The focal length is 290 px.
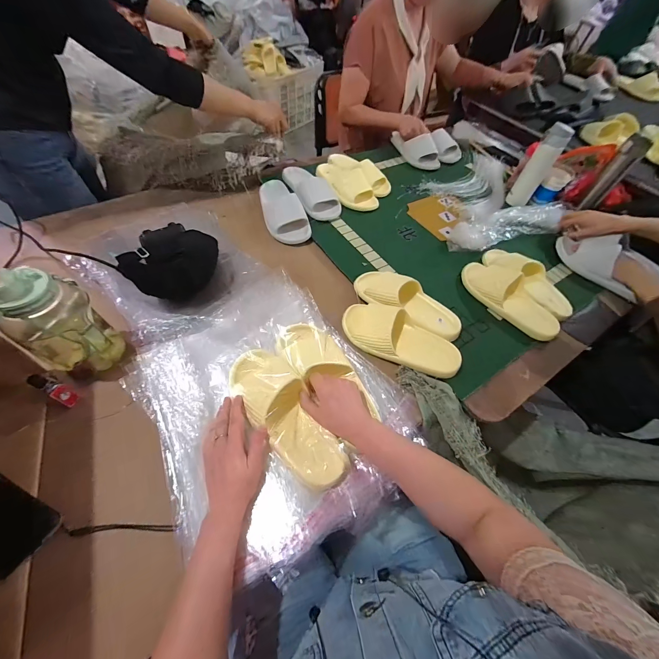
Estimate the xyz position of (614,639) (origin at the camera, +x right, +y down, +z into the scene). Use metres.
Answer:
(0.199, 0.217, 0.201)

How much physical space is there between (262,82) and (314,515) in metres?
2.709

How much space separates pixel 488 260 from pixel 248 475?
0.767 m

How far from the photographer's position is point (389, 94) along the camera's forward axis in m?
1.072

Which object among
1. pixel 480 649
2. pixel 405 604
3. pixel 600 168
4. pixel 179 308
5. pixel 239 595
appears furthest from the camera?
pixel 600 168

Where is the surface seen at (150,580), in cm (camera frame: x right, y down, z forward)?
(-26.3, 36.9, 42.2)

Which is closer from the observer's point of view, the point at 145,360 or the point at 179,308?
the point at 145,360

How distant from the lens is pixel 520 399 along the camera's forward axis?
1.796 ft

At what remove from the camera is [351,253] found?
763 millimetres

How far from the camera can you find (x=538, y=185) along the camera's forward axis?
3.056 feet

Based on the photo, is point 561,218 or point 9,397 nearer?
point 9,397

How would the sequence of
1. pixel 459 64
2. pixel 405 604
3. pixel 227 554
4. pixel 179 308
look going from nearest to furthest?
pixel 405 604 < pixel 227 554 < pixel 179 308 < pixel 459 64

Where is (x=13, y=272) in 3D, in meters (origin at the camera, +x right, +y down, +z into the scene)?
(-0.418, -0.076, 0.379)

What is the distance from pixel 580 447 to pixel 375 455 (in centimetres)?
63.1

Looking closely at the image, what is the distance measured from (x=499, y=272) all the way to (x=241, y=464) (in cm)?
69.4

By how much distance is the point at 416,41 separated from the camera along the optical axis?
3.361 feet

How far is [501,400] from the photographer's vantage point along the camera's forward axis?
21.78 inches

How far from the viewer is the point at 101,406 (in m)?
0.485

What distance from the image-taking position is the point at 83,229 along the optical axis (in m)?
0.728

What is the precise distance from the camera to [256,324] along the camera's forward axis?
55.9 cm

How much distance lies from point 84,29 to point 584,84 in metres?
1.986

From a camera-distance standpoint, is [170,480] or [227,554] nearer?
[227,554]

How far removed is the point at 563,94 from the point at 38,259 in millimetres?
2257
